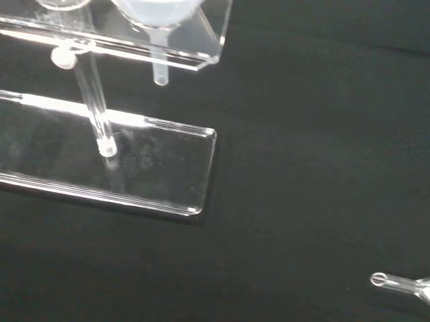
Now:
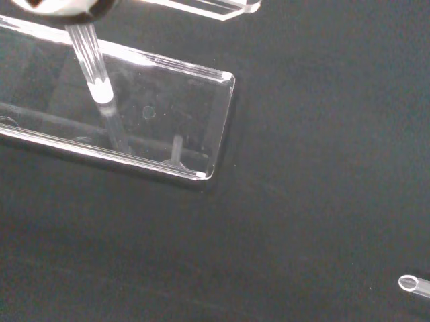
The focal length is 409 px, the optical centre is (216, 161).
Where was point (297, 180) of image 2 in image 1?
[276, 210]
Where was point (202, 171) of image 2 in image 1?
[193, 207]
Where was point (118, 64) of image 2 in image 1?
[120, 126]
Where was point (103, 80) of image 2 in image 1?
[108, 138]
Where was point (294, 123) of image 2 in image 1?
[269, 165]
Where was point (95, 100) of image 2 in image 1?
[101, 154]
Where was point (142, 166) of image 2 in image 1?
[141, 206]
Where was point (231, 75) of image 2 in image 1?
[213, 130]
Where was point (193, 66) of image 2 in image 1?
[182, 125]
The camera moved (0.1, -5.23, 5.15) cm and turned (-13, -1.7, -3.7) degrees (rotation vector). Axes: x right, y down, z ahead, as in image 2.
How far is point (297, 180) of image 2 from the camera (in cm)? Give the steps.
In image 1: (276, 210)
Lens distortion: small
Without the rotation = (276, 210) rotated by (13, 1.7, 3.7) degrees = (288, 121)
Disparity in y = 121 - 180 = -59 px
Pixels from centre = 121 - 161 = -40 px
Depth = (focal length * move down - pixels from centre * move ahead) / disparity = (409 * (-5.23) - (-40) * 5.15) / (-59) = (-2139.07 - (-206)) / (-59) = -1933.07 / (-59) = 32.8 cm
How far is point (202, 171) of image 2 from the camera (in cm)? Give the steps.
In image 1: (193, 207)
Lens distortion: small
Without the rotation = (193, 207) rotated by (13, 1.7, 3.7) degrees = (205, 113)
Disparity in y = 113 - 171 = -58 px
Pixels from centre = 113 - 161 = -48 px
Depth = (focal length * move down - pixels from centre * move ahead) / disparity = (409 * (-5.23) - (-48) * 5.15) / (-58) = (-2139.07 - (-247.2)) / (-58) = -1891.87 / (-58) = 32.6 cm
